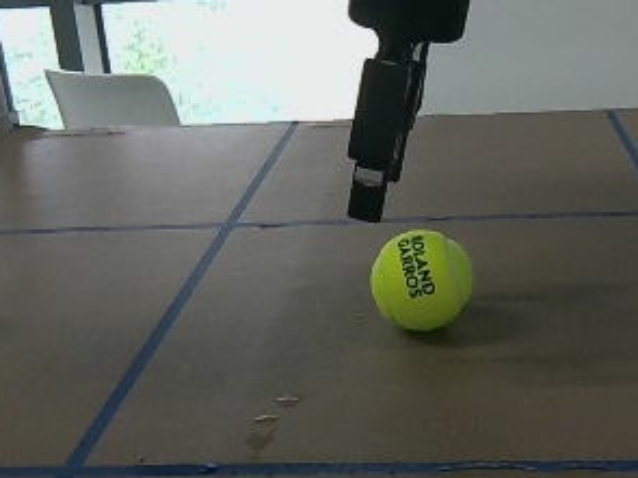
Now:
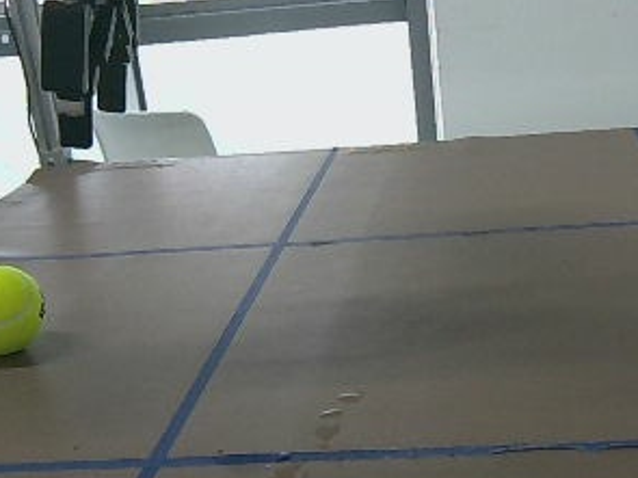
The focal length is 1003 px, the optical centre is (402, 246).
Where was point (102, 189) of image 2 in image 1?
[48, 158]
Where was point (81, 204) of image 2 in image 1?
[24, 174]
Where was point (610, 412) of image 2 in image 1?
[565, 426]
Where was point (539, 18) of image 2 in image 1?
out of view
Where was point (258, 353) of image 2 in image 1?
[193, 348]
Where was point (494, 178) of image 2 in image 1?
[458, 160]
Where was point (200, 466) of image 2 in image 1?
[118, 476]
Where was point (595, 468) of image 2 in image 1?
out of view
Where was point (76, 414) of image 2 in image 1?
out of view
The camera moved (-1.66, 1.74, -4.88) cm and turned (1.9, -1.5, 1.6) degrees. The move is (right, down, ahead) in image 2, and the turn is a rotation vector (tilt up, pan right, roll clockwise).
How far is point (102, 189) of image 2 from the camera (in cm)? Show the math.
Same point in image 1: (48, 158)
Lens distortion: small
With the camera's turn undone = (48, 158) rotated by (-1.9, 1.5, -1.6) degrees = (76, 201)
Disparity in x = 76 - 102 = -26 px
Pixels from centre = 76 - 402 = -326 px
Depth = (focal length × move right - pixels from centre × move ahead) / disparity = (1003 × (-1.66) - (-326) × (-4.88)) / (-26) = (-1664.98 - 1590.88) / (-26) = -3255.86 / (-26) = 125.2 cm
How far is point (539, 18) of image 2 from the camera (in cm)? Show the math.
Same point in image 1: out of view, so can't triangulate
Depth ≈ 240.4 cm
